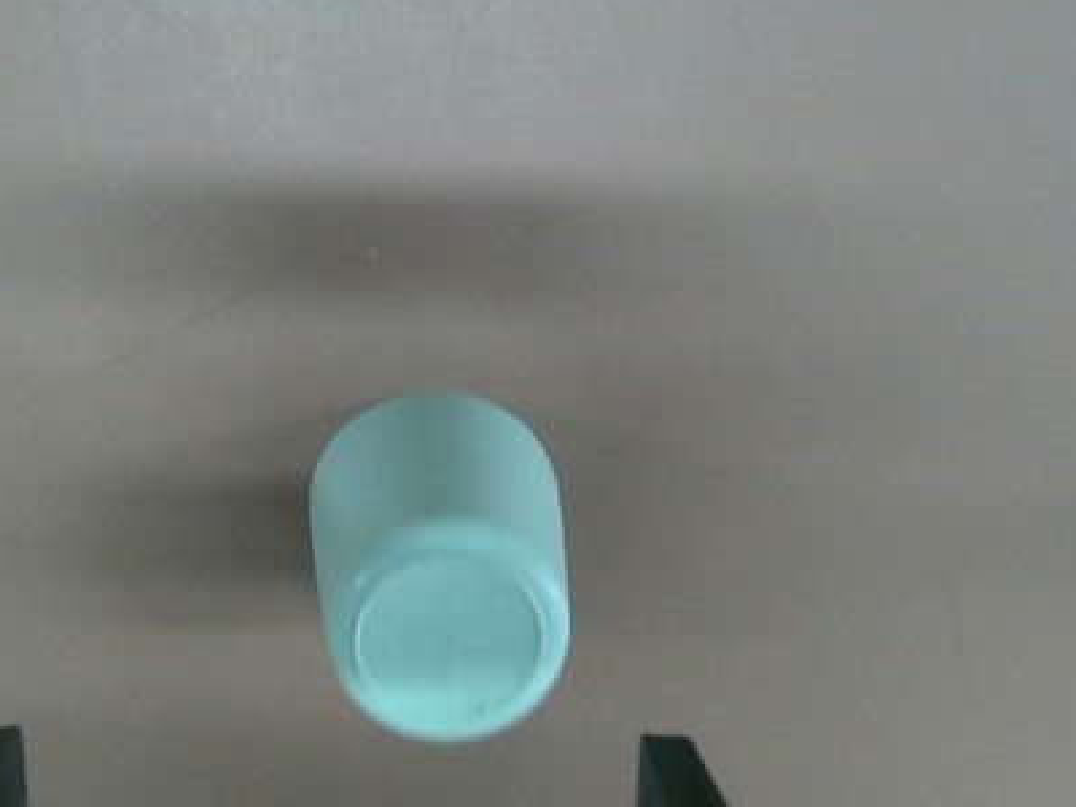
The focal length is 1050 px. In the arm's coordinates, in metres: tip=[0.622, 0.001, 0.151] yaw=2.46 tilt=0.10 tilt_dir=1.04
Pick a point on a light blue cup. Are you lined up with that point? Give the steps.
Light blue cup: at (437, 517)
Spot straight below the gripper: (354, 567)
Error right in the image ≈ 0.019 m
Error up in the image ≈ 0.009 m
Image right, in the arm's axes = (cos(yaw), sin(yaw)) = (cos(2.46), sin(2.46)) = (-0.777, 0.630)
Image up, in the arm's axes = (-sin(yaw), cos(yaw)) = (-0.630, -0.777)
Move = error right × image right + error up × image up = 0.019 × (-0.777, 0.630) + 0.009 × (-0.630, -0.777) = (-0.020, 0.005) m
Goal = tip + move = (0.622, 0.001) + (-0.020, 0.005) = (0.602, 0.006) m
Length of the move = √((-0.020)² + 0.005²) = 0.021 m
Lined up (within 0.02 m)? 0.021 ≥ 0.02, so no
